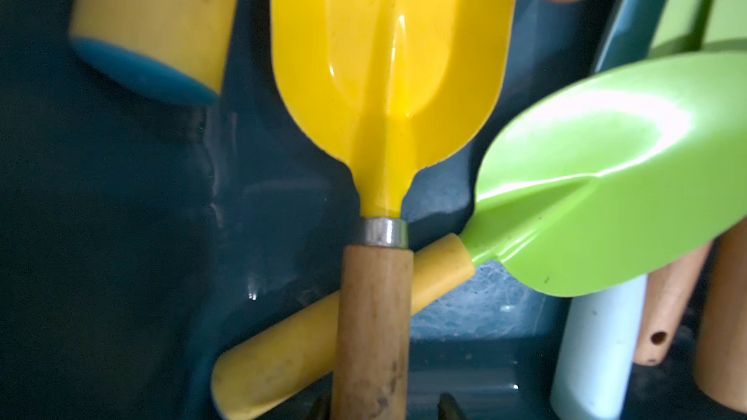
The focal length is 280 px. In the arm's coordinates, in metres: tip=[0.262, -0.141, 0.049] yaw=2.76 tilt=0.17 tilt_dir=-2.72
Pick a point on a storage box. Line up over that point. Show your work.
Storage box: pixel (109, 264)
Spot straight below the gripper: (390, 384)
Gap right in the image ≈ -0.071 m
Gap up in the image ≈ 0.048 m
Image right, in the arm's axes = (cos(yaw), sin(yaw)) = (cos(2.76), sin(2.76)) = (-0.928, 0.372)
Image up, in the arm's axes = (-sin(yaw), cos(yaw)) = (-0.372, -0.928)
Move = gap right × image right + gap up × image up = -0.071 × (-0.928, 0.372) + 0.048 × (-0.372, -0.928) = (0.048, -0.071) m
Target = tip + move = (0.262, -0.141) + (0.048, -0.071) = (0.310, -0.212) m
Distance to move = √(0.048² + (-0.071)²) = 0.086 m
Lined up before moving (within 0.02 m)? 0.086 ≥ 0.02, so no
